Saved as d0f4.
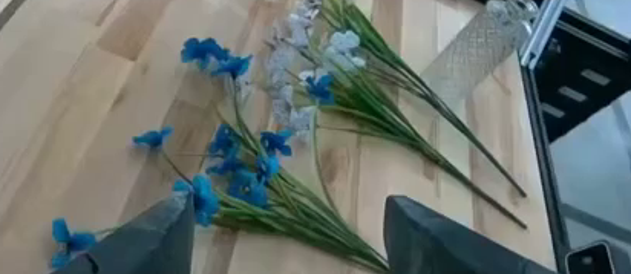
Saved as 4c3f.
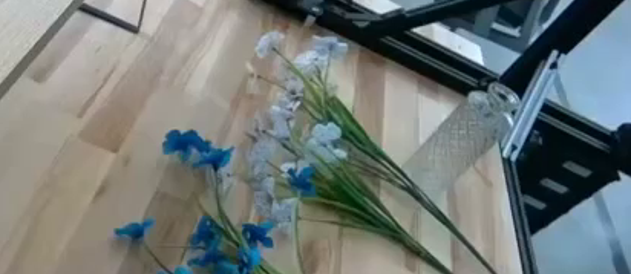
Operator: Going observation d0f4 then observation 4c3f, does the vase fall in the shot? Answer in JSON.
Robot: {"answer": "yes"}
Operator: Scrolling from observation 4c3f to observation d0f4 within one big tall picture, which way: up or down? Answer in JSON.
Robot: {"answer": "down"}
